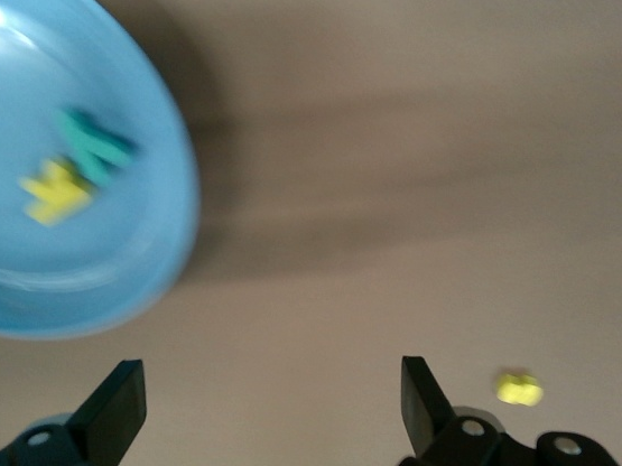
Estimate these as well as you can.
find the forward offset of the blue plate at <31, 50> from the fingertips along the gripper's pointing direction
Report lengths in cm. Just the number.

3.1

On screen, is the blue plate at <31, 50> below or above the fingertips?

above

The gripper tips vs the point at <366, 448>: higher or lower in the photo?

higher

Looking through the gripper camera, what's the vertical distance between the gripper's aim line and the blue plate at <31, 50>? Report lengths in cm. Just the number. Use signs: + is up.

12.5

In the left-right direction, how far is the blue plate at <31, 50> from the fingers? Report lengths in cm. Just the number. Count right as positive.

-10.6

